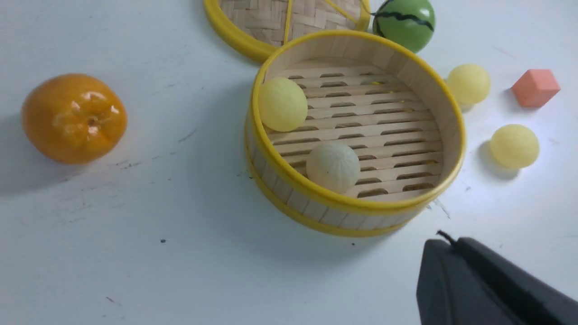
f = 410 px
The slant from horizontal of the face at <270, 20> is 17 degrees.
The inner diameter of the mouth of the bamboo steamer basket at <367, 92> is 20.8 centimeters.
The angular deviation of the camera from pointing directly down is 33 degrees.
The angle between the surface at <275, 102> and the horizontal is 21 degrees.
